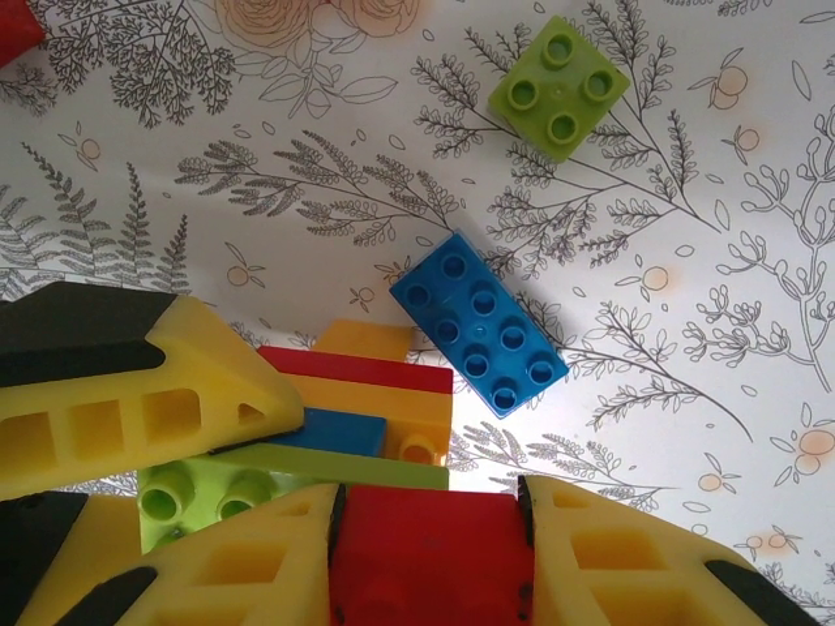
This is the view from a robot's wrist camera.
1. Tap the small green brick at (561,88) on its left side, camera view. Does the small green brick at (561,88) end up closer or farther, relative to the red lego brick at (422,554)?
farther
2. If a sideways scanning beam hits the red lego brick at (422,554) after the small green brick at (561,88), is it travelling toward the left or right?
left
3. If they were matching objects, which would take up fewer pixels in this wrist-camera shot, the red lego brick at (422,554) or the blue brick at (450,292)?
the blue brick
